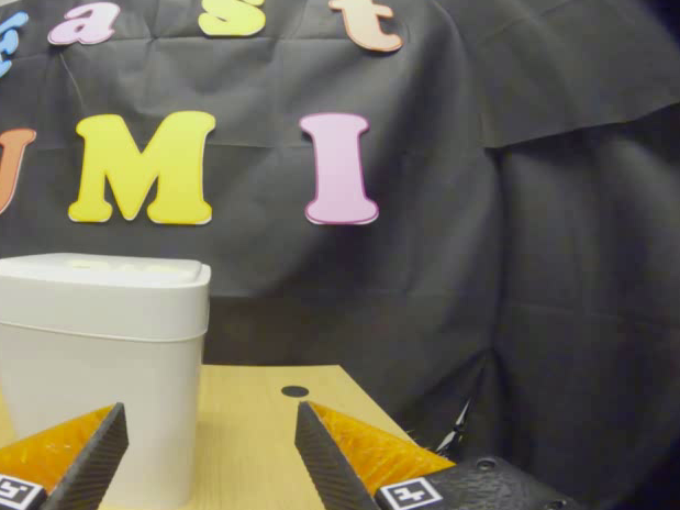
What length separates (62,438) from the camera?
3.18 inches

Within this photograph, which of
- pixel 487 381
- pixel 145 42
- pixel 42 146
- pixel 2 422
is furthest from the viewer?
pixel 487 381

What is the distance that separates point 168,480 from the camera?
24.1cm

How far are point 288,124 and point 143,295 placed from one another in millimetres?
684

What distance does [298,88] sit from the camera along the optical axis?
31.02 inches

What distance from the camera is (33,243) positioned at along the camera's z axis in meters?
0.594

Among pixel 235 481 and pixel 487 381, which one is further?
pixel 487 381

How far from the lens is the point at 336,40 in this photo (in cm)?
80.3

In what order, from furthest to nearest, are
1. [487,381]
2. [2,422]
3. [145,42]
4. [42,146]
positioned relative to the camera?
[487,381]
[145,42]
[42,146]
[2,422]

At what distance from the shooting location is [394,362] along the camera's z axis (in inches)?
33.63

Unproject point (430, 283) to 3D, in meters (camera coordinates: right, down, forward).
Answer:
(0.229, 0.076, 0.858)

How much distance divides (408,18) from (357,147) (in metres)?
0.562

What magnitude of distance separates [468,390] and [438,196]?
0.605 metres

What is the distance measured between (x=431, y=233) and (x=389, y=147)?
0.249 metres

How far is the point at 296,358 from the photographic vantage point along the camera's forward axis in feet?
2.631

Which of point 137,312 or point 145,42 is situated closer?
point 137,312

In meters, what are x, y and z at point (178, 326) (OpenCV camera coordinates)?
(-0.112, 0.059, 0.225)

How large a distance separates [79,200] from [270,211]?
1.500 ft

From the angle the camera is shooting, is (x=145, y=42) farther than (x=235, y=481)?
Yes

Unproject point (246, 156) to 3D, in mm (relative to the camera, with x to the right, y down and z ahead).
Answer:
(-202, -257, 756)

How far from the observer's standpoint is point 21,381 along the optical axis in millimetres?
181

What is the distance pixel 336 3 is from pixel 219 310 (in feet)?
3.368

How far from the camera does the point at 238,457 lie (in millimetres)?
396
